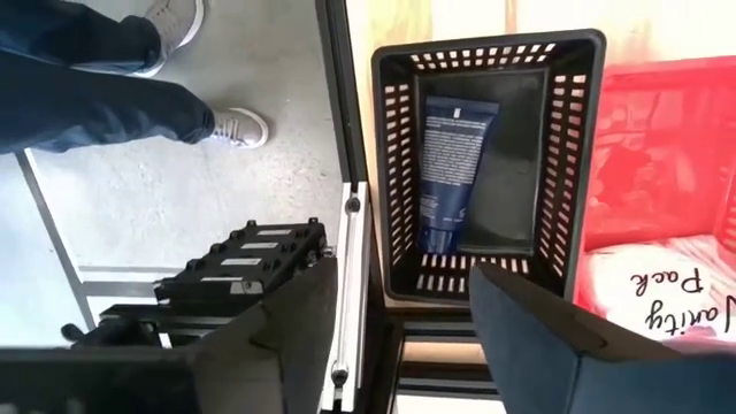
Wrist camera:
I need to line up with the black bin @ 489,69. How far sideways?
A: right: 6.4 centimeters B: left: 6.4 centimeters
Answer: A
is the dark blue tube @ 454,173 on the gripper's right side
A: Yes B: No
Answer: A
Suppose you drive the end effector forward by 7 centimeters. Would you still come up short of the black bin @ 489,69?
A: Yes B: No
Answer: A
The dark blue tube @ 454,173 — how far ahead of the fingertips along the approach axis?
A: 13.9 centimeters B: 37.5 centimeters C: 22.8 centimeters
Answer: A
